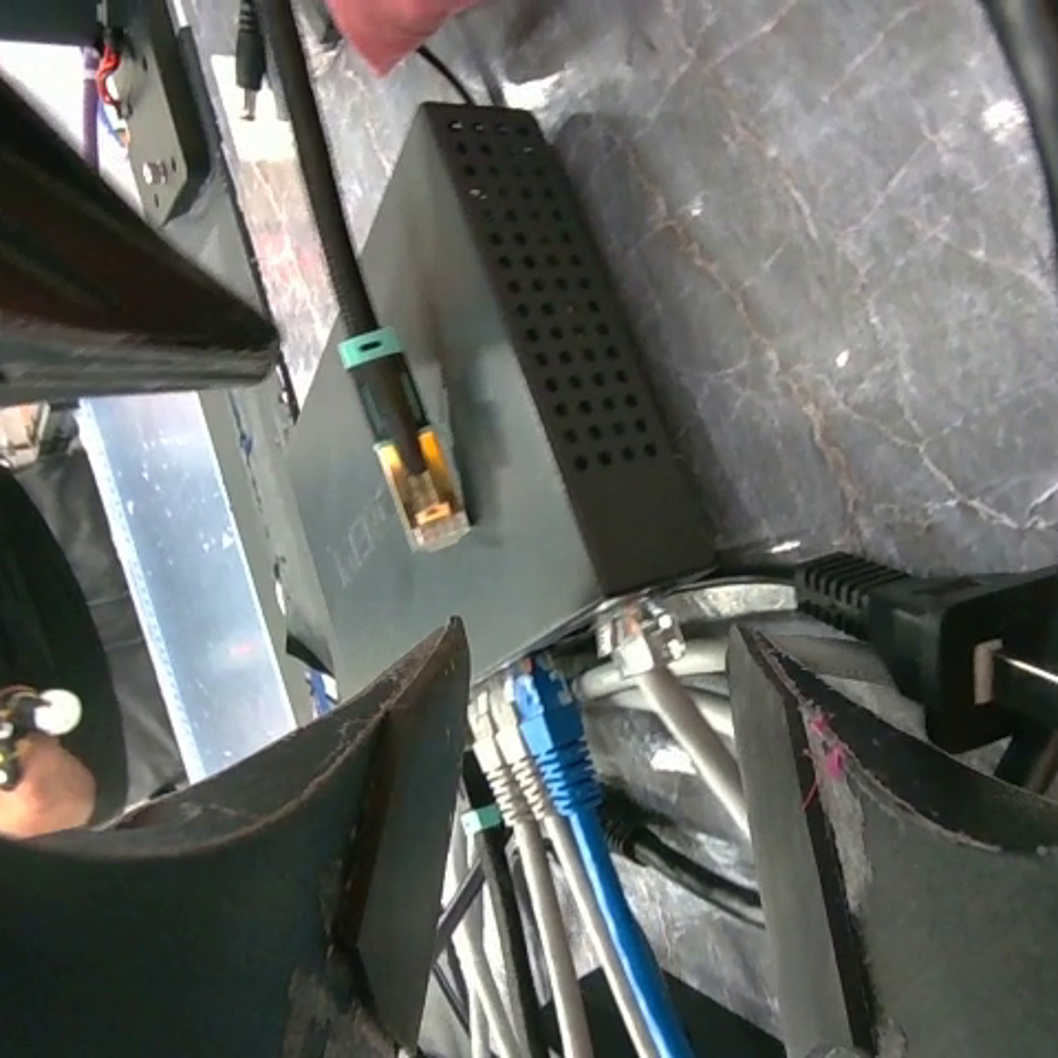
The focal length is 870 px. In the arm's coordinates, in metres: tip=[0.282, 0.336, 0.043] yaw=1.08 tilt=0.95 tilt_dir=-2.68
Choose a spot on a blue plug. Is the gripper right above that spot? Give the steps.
Blue plug: pixel (552, 730)
Spot straight below the gripper: (630, 638)
Gap right in the image ≈ -0.027 m
Gap up in the image ≈ -0.035 m
Image right, in the arm's axes = (cos(yaw), sin(yaw)) = (cos(1.08), sin(1.08)) = (0.471, 0.882)
Image up, in the arm's axes = (-sin(yaw), cos(yaw)) = (-0.882, 0.471)
Move = gap right * image right + gap up * image up = -0.027 * (0.471, 0.882) + (-0.035) * (-0.882, 0.471) = (0.018, -0.040) m
New position = tip + move = (0.282, 0.336) + (0.018, -0.040) = (0.300, 0.296) m
Length of the move = sqrt(0.018^2 + (-0.040)^2) = 0.044 m
Lined up (within 0.02 m)? 0.044 >= 0.02, so no
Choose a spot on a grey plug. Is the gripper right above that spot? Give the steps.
Grey plug: pixel (649, 644)
Spot straight below the gripper: (630, 638)
Gap right in the image ≈ 0.004 m
Gap up in the image ≈ 0.000 m
Image right, in the arm's axes = (cos(yaw), sin(yaw)) = (cos(1.08), sin(1.08)) = (0.471, 0.882)
Image up, in the arm's axes = (-sin(yaw), cos(yaw)) = (-0.882, 0.471)
Move = gap right * image right + gap up * image up = 0.004 * (0.471, 0.882) + 0.000 * (-0.882, 0.471) = (0.002, 0.004) m
New position = tip + move = (0.282, 0.336) + (0.002, 0.004) = (0.284, 0.340) m
Length of the move = sqrt(0.002^2 + 0.004^2) = 0.004 m
Lined up (within 0.02 m)? 0.004 < 0.02, so yes
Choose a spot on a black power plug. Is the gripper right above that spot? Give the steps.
Black power plug: pixel (968, 649)
Spot straight below the gripper: (630, 638)
Gap right in the image ≈ 0.059 m
Gap up in the image ≈ 0.020 m
Image right, in the arm's axes = (cos(yaw), sin(yaw)) = (cos(1.08), sin(1.08)) = (0.471, 0.882)
Image up, in the arm's axes = (-sin(yaw), cos(yaw)) = (-0.882, 0.471)
Move = gap right * image right + gap up * image up = 0.059 * (0.471, 0.882) + 0.020 * (-0.882, 0.471) = (0.010, 0.061) m
New position = tip + move = (0.282, 0.336) + (0.010, 0.061) = (0.292, 0.397) m
Length of the move = sqrt(0.010^2 + 0.061^2) = 0.062 m
Lined up (within 0.02 m)? 0.062 >= 0.02, so no
